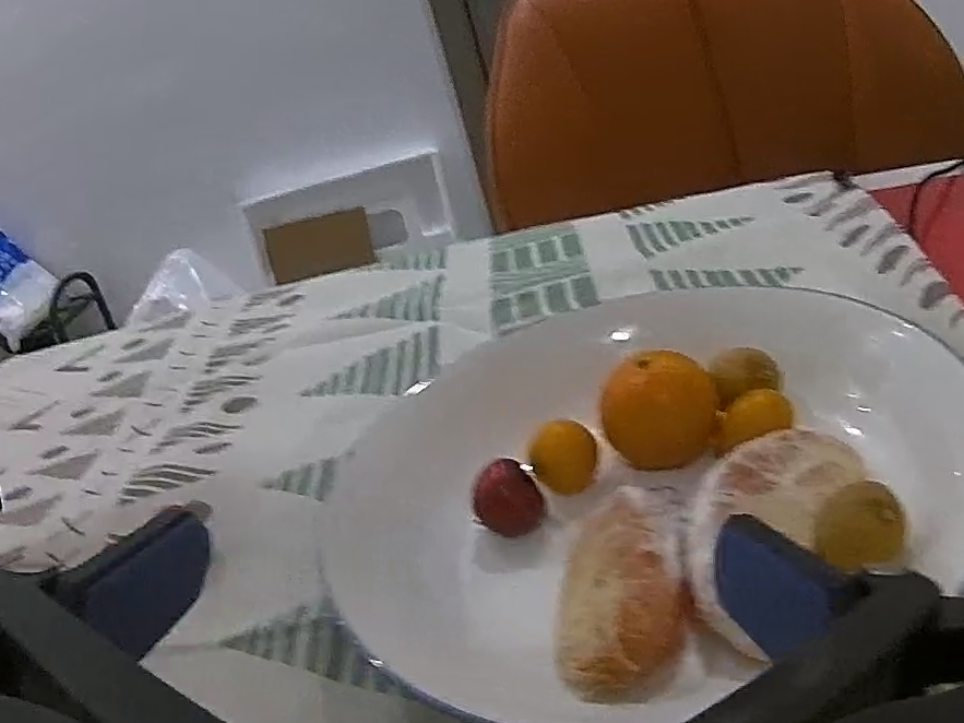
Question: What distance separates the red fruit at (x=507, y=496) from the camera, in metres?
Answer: 0.261 metres.

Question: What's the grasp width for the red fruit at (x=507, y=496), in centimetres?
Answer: 2.3 centimetres.

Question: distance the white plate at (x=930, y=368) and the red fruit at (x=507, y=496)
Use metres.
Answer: 0.145 metres.

